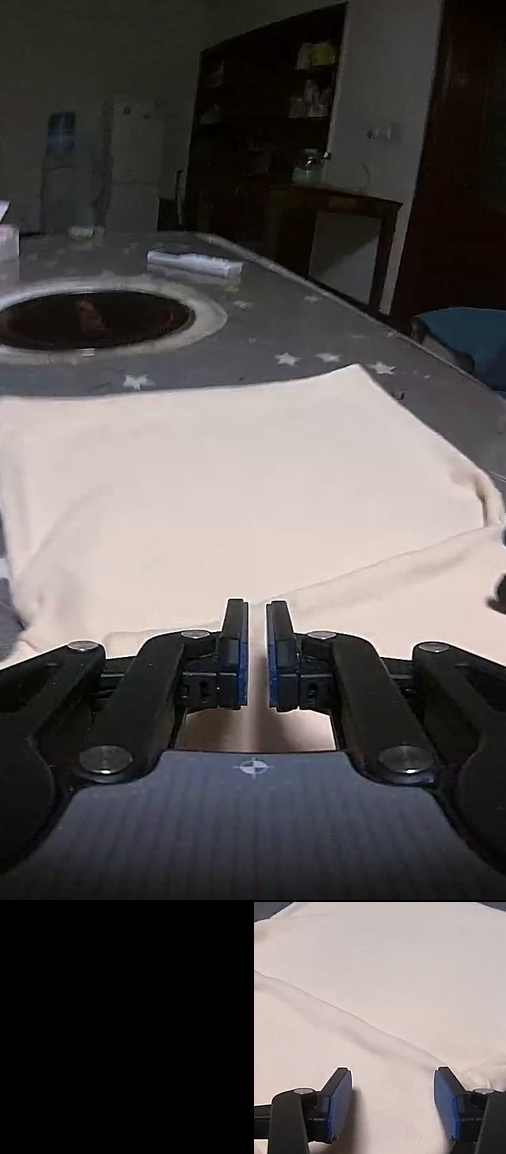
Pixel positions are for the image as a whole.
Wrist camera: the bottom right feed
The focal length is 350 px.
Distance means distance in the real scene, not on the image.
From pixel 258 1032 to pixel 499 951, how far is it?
0.188 meters

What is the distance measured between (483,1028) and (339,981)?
0.348ft

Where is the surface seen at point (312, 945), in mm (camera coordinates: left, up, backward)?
(57, 68, -279)

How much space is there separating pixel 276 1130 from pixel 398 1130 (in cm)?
9.1

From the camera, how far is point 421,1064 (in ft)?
0.597

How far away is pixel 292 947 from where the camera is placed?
0.280 meters

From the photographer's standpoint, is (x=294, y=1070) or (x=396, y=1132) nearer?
(x=396, y=1132)

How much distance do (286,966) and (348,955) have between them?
5.0cm

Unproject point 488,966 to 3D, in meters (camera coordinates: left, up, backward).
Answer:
(-0.080, 0.044, -0.245)

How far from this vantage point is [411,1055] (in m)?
0.186

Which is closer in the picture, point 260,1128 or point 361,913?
point 260,1128

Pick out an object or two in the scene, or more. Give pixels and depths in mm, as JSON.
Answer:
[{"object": "cream garment", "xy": [415, 959], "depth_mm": 258}]

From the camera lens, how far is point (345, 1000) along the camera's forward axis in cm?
23.1

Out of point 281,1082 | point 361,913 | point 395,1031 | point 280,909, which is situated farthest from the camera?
point 280,909

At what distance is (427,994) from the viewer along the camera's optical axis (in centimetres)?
22.9

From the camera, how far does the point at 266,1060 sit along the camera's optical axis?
189 millimetres

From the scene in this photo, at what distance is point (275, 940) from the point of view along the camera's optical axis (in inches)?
11.36

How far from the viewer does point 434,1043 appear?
19.8cm
